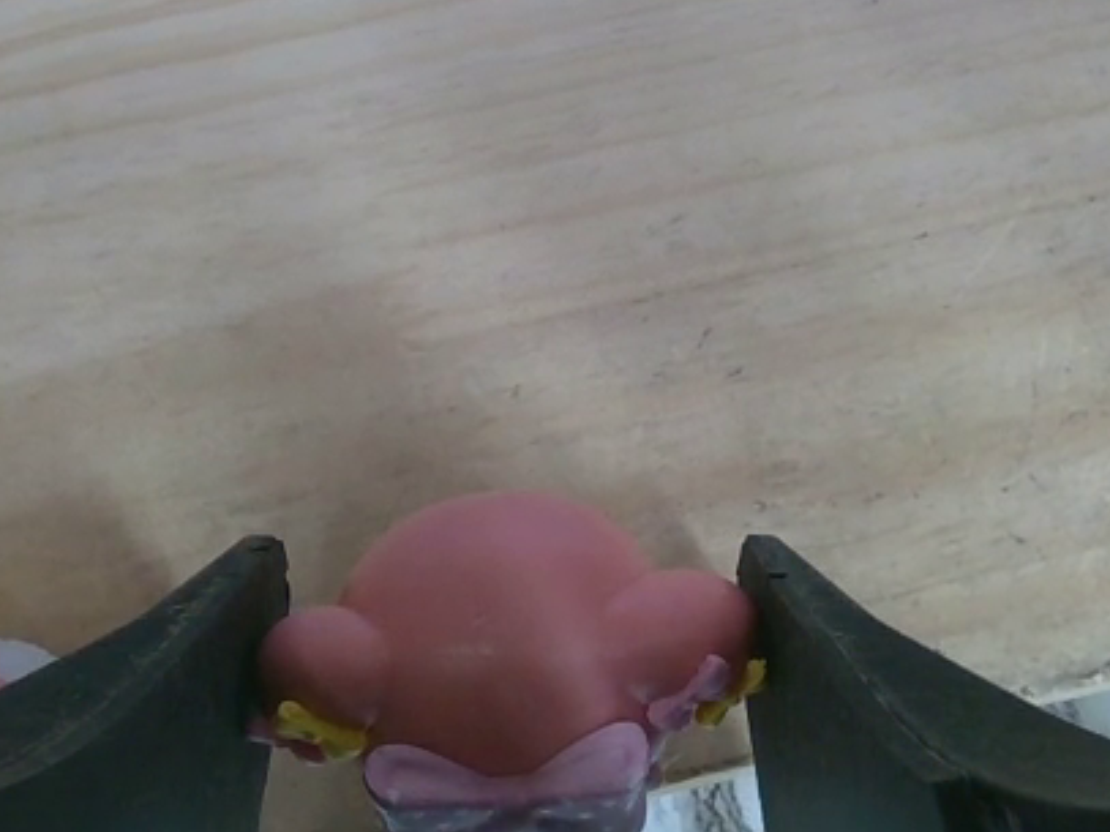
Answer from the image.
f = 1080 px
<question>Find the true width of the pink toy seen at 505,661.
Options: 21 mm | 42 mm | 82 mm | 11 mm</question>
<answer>42 mm</answer>
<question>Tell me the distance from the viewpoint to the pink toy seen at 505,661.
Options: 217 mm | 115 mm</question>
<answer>115 mm</answer>
